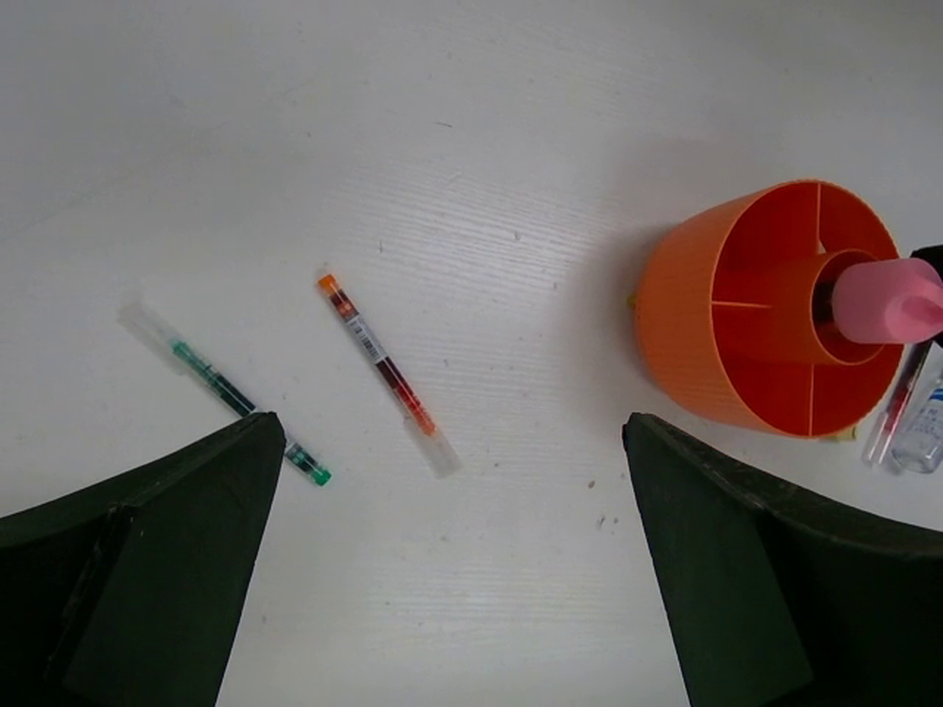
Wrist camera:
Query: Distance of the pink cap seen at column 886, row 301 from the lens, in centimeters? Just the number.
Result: 26.7
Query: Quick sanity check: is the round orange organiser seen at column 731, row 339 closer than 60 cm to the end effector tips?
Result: yep
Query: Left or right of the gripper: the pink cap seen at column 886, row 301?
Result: right
